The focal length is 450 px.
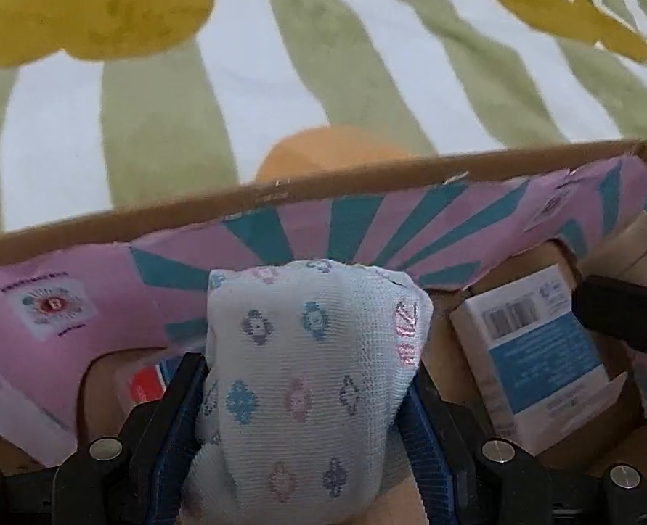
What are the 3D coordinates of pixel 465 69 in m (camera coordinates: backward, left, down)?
(-0.329, -0.116, -0.156)

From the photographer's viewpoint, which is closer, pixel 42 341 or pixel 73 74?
pixel 42 341

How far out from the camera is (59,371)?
0.16 m

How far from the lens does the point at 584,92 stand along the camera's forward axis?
0.34 metres

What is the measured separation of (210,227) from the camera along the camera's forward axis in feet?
0.43

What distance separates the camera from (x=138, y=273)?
0.451 ft

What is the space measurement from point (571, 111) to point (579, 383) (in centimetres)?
24.4

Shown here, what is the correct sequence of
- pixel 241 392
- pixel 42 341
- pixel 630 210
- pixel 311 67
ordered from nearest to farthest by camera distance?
pixel 241 392
pixel 42 341
pixel 630 210
pixel 311 67

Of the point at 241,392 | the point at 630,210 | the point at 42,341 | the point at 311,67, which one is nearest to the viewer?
the point at 241,392

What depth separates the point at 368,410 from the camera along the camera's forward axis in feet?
0.32

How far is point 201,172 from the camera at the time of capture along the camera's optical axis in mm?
249

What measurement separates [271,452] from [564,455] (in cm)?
18.8

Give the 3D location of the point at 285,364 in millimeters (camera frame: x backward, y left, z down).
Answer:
(-96, 8, 22)

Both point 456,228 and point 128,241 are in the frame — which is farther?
point 456,228

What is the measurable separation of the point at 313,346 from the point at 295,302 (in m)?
0.01

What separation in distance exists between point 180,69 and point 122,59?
0.05 metres

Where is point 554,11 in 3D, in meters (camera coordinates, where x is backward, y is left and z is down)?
(-0.409, -0.269, -0.287)

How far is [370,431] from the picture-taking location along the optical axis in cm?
9.6

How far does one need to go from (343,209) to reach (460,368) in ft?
0.39

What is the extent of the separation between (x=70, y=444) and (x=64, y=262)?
0.289 ft

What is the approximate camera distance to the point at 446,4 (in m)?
0.37

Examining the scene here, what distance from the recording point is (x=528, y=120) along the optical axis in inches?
12.31

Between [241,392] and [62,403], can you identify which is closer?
[241,392]
